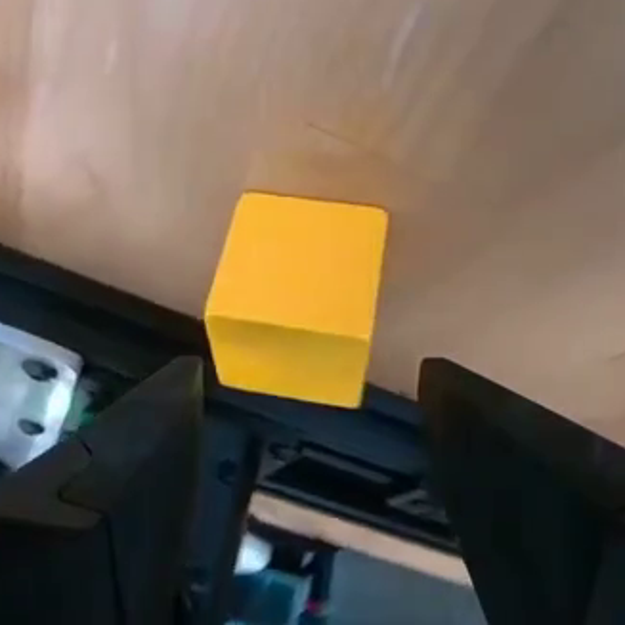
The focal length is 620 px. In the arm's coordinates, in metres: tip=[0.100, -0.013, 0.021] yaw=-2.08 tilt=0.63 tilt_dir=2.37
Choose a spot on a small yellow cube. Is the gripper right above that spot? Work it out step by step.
Small yellow cube: at (299, 297)
Spot straight below the gripper: (312, 372)
Gap right in the picture ≈ -0.004 m
Gap up in the picture ≈ 0.014 m
Picture right, in the arm's axes = (cos(yaw), sin(yaw)) = (cos(-2.08), sin(-2.08)) = (-0.487, -0.873)
Picture up, in the arm's axes = (-sin(yaw), cos(yaw)) = (0.873, -0.487)
Move = gap right * picture right + gap up * picture up = -0.004 * (-0.487, -0.873) + 0.014 * (0.873, -0.487) = (0.014, -0.003) m
Goal = tip + move = (0.100, -0.013) + (0.014, -0.003) = (0.114, -0.016) m
Distance to move = sqrt(0.014^2 + (-0.003)^2) = 0.014 m
Lined up (within 0.02 m)? 0.014 < 0.02, so yes
